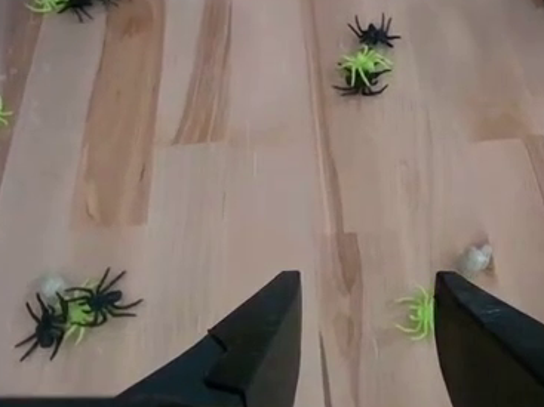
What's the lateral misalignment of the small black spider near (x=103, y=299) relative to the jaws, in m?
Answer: left 0.123m
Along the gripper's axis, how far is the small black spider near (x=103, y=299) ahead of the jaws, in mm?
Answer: 109mm
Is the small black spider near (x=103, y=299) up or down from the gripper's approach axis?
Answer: down
